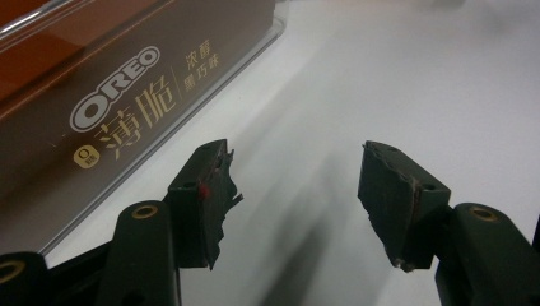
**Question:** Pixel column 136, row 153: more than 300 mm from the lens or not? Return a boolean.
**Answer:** false

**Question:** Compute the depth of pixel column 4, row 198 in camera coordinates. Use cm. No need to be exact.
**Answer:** approximately 9 cm

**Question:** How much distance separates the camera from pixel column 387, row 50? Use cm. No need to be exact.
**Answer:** approximately 19 cm

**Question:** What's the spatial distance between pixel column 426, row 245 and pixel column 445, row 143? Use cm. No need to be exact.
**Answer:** approximately 10 cm

